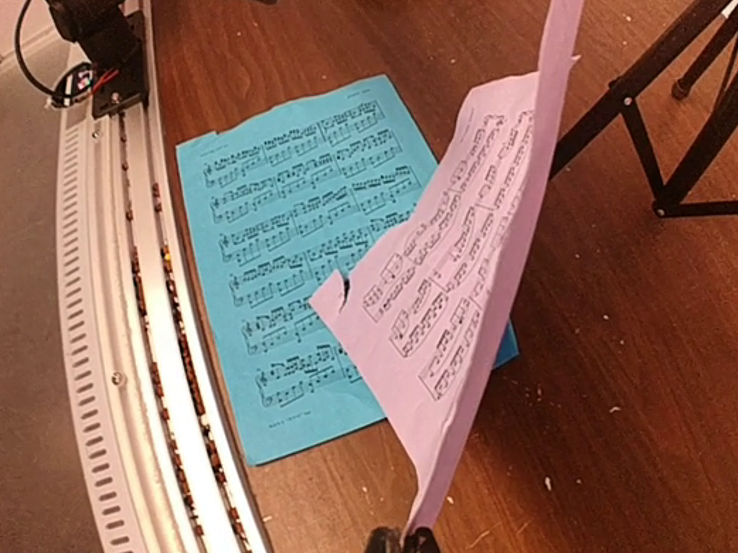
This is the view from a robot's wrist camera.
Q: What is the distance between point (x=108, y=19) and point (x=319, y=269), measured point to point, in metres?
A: About 0.385 m.
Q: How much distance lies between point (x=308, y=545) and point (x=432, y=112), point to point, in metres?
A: About 0.358 m.
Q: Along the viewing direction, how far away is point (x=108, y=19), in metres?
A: About 0.427 m.
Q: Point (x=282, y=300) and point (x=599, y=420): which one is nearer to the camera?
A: Point (x=599, y=420).
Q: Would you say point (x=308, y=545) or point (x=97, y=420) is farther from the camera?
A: Point (x=97, y=420).
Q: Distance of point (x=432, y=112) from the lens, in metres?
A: About 0.407 m.
